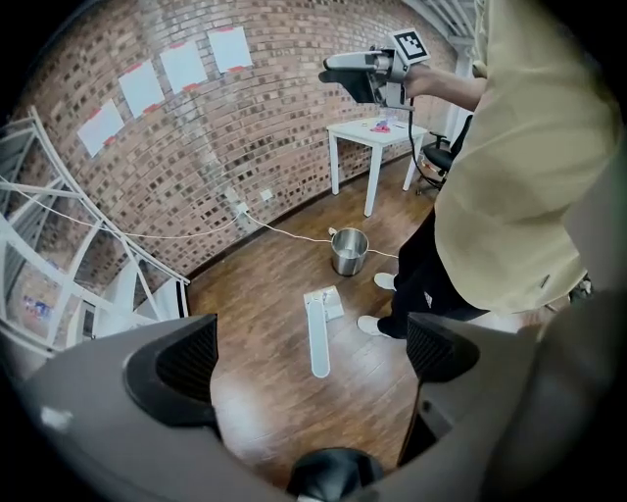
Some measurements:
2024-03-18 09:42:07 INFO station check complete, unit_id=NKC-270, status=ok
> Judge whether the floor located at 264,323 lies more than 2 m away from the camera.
no
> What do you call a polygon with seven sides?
A heptagon
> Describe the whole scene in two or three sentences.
A fisheye view looks past dark gripper jaws into a room with a brick wall and a wooden floor. A person in a loose yellowish top stands on the right holding a gripper device with a black-and-white square marker on it. Sheets of paper are stuck to the wall, and a white table, a metal bucket and a white frame are also in view.
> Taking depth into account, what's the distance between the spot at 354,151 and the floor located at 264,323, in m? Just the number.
1.876
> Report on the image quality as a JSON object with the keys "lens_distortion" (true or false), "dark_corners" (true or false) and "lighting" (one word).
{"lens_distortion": true, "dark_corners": true, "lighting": "bright"}
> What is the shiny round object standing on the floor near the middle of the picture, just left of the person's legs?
It is a silver metal bucket.
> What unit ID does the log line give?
NKC-270
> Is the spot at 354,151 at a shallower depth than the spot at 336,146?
no
